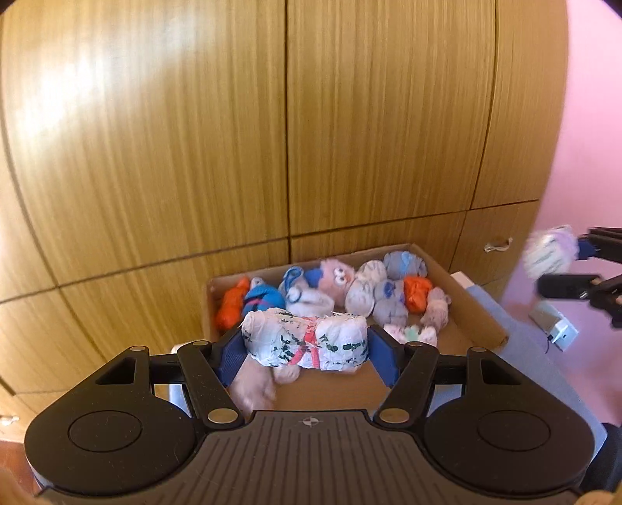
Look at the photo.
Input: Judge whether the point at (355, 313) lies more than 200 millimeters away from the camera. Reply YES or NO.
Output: YES
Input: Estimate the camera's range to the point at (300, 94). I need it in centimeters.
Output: about 26.9 centimeters
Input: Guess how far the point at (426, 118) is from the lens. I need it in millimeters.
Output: about 331 millimeters
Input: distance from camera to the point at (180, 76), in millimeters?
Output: about 210 millimeters
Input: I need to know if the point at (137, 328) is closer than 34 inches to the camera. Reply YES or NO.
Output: YES
